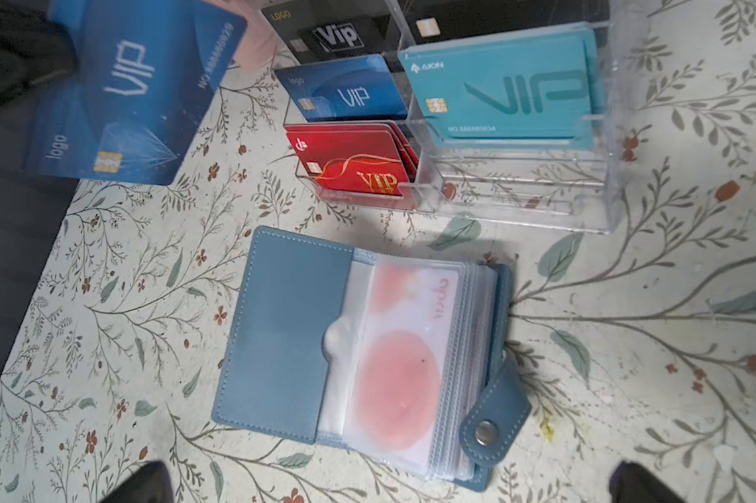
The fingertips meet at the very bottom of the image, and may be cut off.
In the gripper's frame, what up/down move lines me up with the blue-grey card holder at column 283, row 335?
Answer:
7.1 cm down.
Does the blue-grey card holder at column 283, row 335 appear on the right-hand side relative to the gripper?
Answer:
Nope.
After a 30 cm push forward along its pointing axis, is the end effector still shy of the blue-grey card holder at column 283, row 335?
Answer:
Nope.
